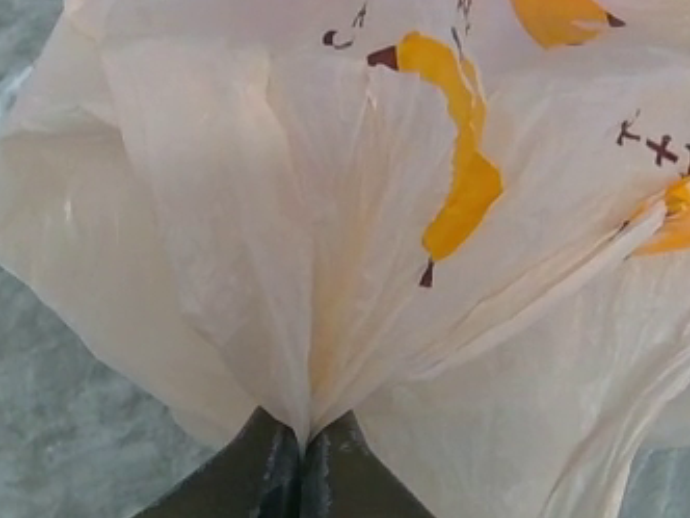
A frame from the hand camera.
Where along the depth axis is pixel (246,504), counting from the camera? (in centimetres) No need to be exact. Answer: Around 9 centimetres.
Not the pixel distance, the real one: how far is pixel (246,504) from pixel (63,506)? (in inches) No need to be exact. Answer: Looks like 9 inches.
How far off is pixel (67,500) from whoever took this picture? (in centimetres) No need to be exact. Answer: About 29 centimetres.
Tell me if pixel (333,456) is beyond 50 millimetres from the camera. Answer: yes
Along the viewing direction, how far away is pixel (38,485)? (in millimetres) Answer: Around 286 millimetres.
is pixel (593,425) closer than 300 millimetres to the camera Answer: yes
